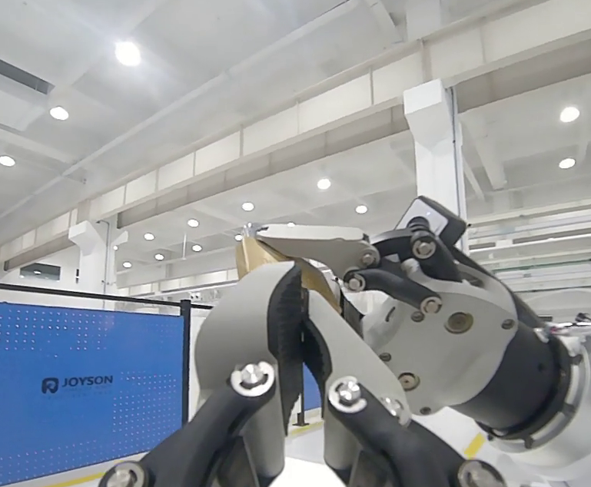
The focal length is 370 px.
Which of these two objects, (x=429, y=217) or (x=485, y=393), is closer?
(x=485, y=393)

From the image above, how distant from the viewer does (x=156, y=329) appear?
2.50 metres

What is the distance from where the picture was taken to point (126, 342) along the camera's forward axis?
2.31m

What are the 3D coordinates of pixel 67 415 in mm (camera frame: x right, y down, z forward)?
(-1276, 946, 1946)

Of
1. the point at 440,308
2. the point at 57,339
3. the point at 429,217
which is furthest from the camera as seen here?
the point at 57,339

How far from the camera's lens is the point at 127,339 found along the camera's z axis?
2322 millimetres

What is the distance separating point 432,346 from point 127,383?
2517 millimetres

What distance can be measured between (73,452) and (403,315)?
245.8 centimetres

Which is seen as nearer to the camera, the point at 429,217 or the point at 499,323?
the point at 499,323

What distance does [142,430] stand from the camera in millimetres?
2257

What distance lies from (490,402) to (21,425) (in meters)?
2.35

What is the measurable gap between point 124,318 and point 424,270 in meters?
2.49

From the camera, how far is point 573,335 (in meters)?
0.18

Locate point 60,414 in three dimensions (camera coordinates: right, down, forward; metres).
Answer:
(-1.297, 0.928, 1.919)

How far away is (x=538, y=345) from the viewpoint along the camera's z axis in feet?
0.57

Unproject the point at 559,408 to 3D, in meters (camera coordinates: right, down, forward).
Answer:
(0.134, 0.082, 0.165)

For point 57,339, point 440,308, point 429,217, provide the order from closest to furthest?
point 440,308 → point 429,217 → point 57,339

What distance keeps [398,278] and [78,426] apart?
243.9 cm

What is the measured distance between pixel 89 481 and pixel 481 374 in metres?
2.57

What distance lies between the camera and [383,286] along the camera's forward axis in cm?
16.1

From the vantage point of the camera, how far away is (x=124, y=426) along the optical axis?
7.133 feet

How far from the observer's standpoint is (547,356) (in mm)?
173
